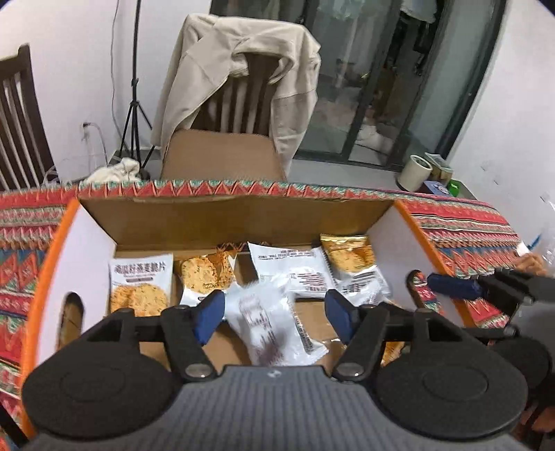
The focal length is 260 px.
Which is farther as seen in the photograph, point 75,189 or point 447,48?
point 447,48

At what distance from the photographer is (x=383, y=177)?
201.5 centimetres

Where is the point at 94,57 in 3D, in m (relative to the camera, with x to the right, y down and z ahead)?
(-0.829, -0.794, 0.760)

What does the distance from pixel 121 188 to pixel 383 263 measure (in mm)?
334

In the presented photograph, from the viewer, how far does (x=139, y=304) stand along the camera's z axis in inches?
7.29

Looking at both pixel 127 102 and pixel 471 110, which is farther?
pixel 471 110

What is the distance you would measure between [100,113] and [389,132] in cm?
224.0

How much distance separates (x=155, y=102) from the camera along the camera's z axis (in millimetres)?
1233

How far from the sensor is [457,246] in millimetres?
349

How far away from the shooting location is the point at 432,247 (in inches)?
8.66

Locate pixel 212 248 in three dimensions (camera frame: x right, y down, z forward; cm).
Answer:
(-6.2, 1.7, 25.1)

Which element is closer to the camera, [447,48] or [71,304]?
[71,304]

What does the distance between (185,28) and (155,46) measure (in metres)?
0.579

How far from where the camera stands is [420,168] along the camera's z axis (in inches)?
68.80

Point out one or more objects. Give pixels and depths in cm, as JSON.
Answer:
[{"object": "cardboard box", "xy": [222, 215], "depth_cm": 22.9}]

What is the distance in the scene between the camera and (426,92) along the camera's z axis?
1649 millimetres

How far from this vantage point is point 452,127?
1.865 metres

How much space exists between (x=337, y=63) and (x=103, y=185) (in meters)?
1.742
